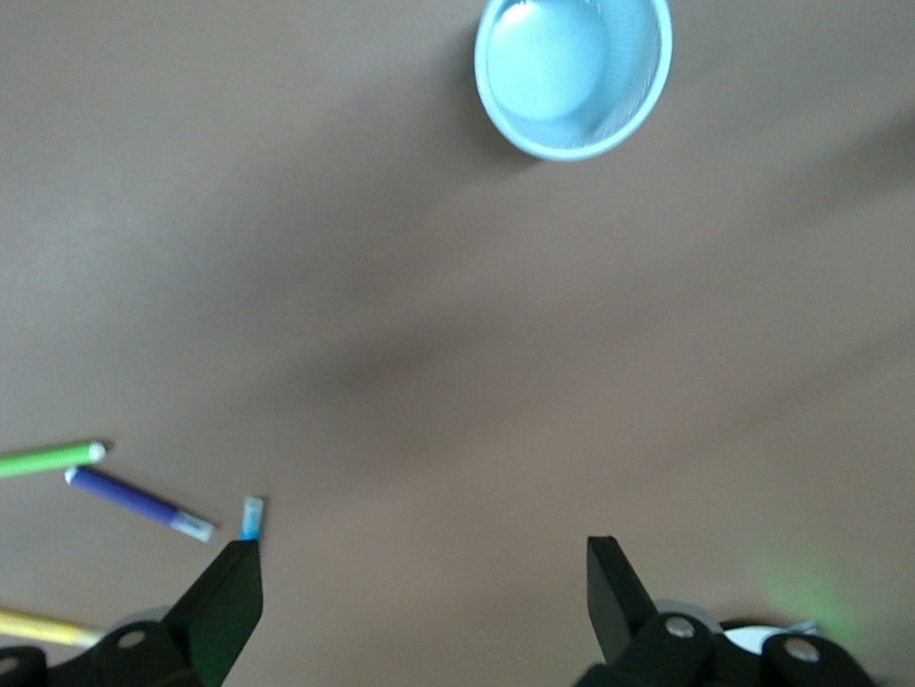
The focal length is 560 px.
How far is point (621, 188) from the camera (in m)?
0.372
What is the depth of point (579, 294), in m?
0.408
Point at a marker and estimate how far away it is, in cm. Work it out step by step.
Location: (119, 493)
Opposite edges: (67, 470), (212, 533)
Apparent size = sqrt((212 - 67)^2 + (533 - 470)^2) = 158 px
True size: about 13.4 cm
Depth = focal length * true size / apparent size = 560 * 13.4 / 158 = 47.5 cm
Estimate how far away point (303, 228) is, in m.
0.386
